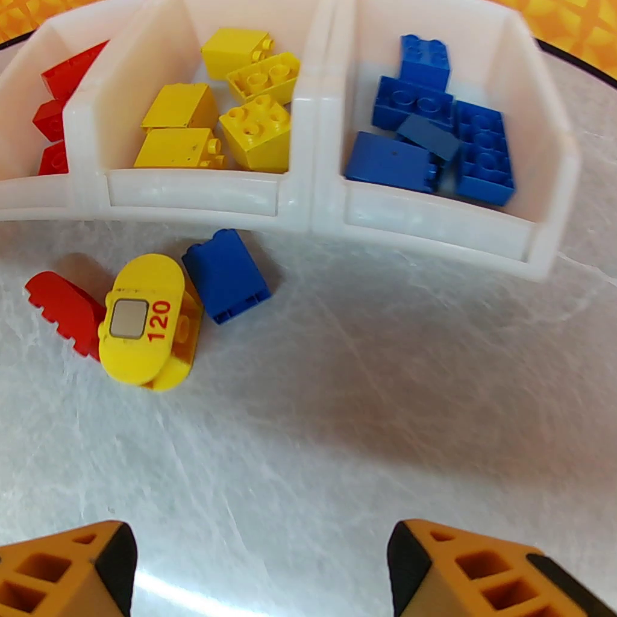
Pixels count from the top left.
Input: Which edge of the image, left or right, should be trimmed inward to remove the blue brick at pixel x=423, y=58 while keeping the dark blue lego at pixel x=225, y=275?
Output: Right
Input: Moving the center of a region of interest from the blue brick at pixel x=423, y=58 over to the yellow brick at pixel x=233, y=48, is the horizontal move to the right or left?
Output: Left
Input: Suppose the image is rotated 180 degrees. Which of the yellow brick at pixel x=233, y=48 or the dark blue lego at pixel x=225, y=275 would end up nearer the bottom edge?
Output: The yellow brick
